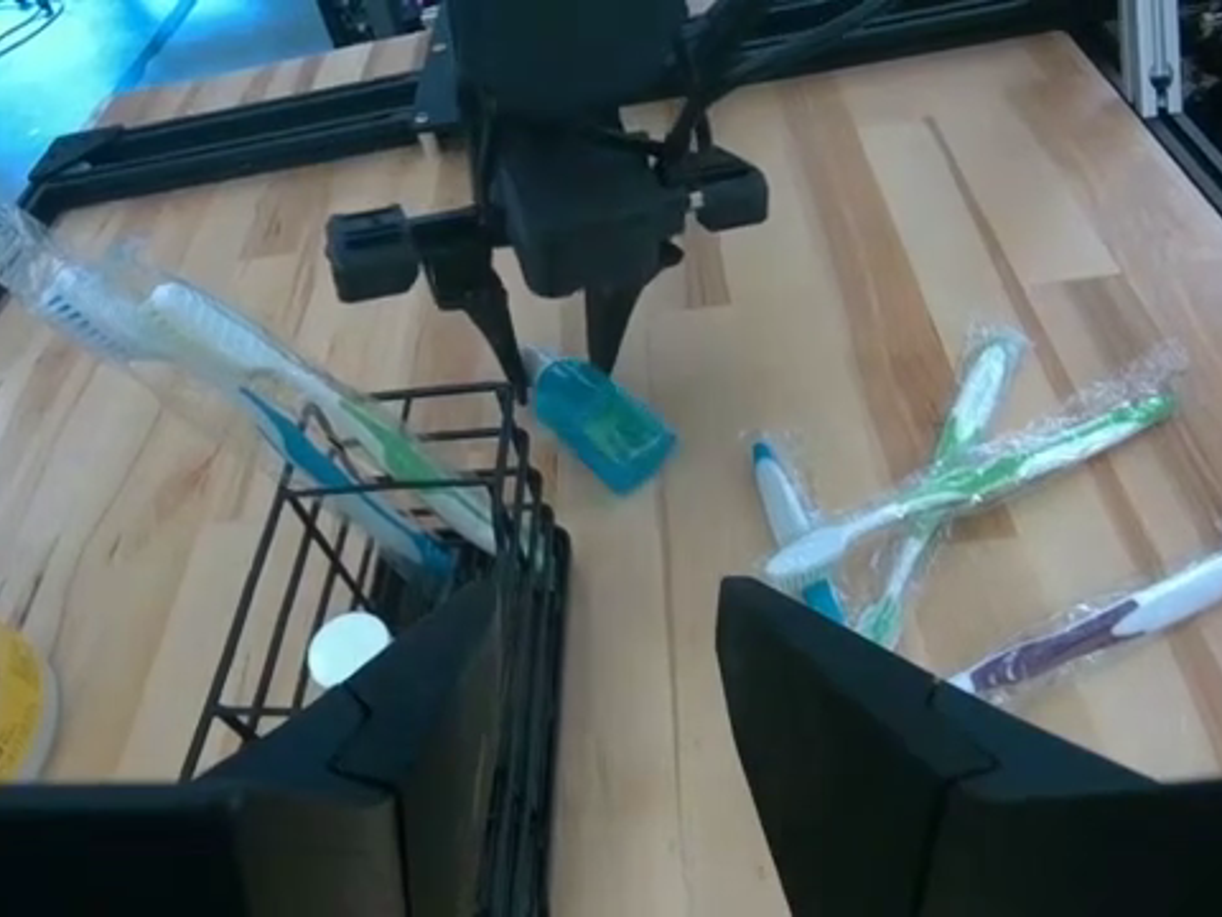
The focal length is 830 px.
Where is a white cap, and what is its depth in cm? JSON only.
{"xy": [352, 638], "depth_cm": 21.4}
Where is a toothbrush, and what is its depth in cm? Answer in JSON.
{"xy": [971, 482], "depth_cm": 30.4}
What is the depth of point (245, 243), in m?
0.548
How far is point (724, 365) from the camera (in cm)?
38.9
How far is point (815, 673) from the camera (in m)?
0.077
